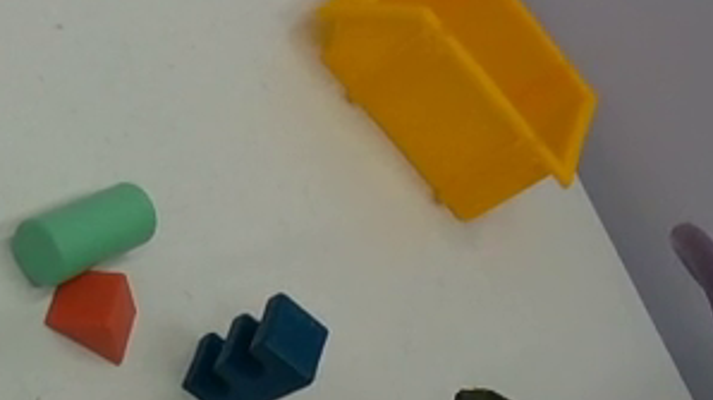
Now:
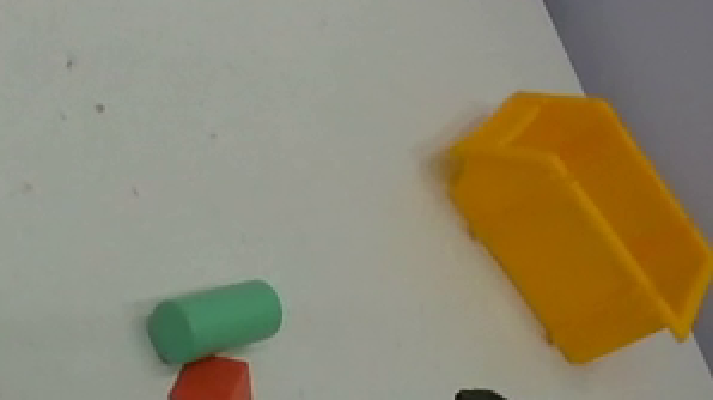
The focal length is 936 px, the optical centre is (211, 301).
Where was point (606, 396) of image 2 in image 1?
[498, 249]
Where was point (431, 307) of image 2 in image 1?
[315, 183]
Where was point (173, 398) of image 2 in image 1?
[49, 324]
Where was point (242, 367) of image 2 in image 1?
[121, 279]
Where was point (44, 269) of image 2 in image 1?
out of view
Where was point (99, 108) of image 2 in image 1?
out of view
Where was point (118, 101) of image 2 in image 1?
out of view
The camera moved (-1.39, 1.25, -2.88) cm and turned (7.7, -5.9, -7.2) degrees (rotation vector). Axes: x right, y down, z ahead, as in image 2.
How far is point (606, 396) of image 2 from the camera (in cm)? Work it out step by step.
Match in image 1: (498, 249)
Lens distortion: small
Corrected for the turn = (498, 249) rotated by (-7.7, 5.9, 7.2) degrees = (605, 419)
Parallax in y = 419 − 396 = 23 px
Pixels from centre = 419 − 301 = 118 px
Depth = (focal length × move down − pixels from centre × move ahead) ÷ parallax = (936 × 1.25 − 118 × (-2.88)) ÷ 23 = (1170 − (-339.84)) ÷ 23 = 1509.84 ÷ 23 = 65.6 cm
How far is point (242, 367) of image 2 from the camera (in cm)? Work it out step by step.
Match in image 1: (121, 279)
Lens distortion: small
Corrected for the turn = (121, 279) rotated by (-7.7, 5.9, 7.2) degrees = (213, 400)
Parallax in y = 400 − 367 = 33 px
Pixels from centre = 400 − 301 = 99 px
Depth = (focal length × move down − pixels from centre × move ahead) ÷ parallax = (936 × 1.25 − 99 × (-2.88)) ÷ 33 = (1170 − (-285.12)) ÷ 33 = 1455.12 ÷ 33 = 44.1 cm
